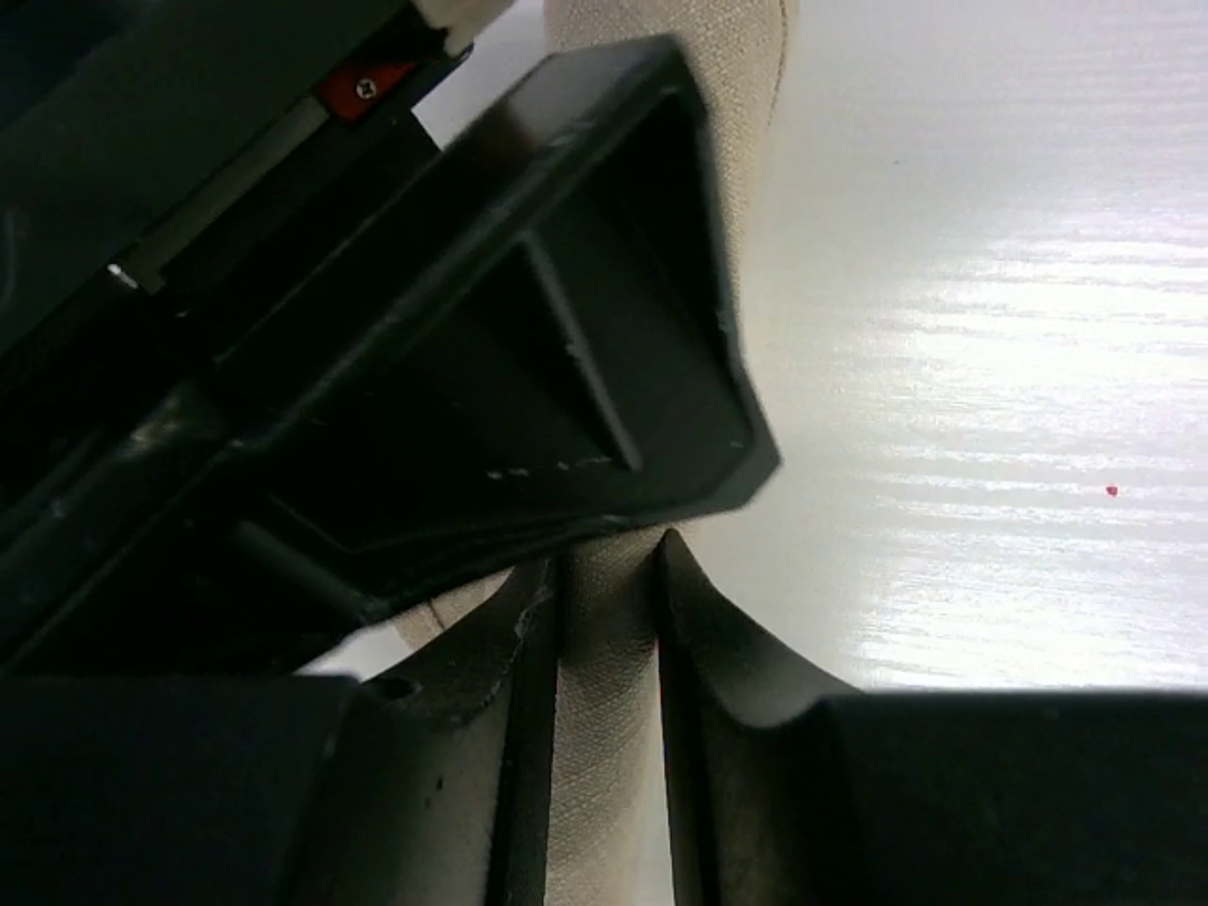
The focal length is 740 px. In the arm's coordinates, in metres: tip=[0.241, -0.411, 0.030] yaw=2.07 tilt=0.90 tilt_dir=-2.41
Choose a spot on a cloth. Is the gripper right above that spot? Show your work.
Cloth: at (737, 38)
Going straight down, the gripper lands at: (606, 548)
Gap right in the picture ≈ 0.028 m
Gap up in the picture ≈ 0.094 m
Picture right, in the arm's axes = (cos(yaw), sin(yaw)) = (cos(2.07), sin(2.07)) = (-0.479, 0.878)
Picture up, in the arm's axes = (-sin(yaw), cos(yaw)) = (-0.878, -0.479)
Move = gap right × picture right + gap up × picture up = 0.028 × (-0.479, 0.878) + 0.094 × (-0.878, -0.479) = (-0.096, -0.020) m
Goal = tip + move = (0.241, -0.411) + (-0.096, -0.020) = (0.145, -0.431) m
Length of the move = √((-0.096)² + (-0.020)²) = 0.098 m
Lined up (within 0.02 m)? 0.098 ≥ 0.02, so no
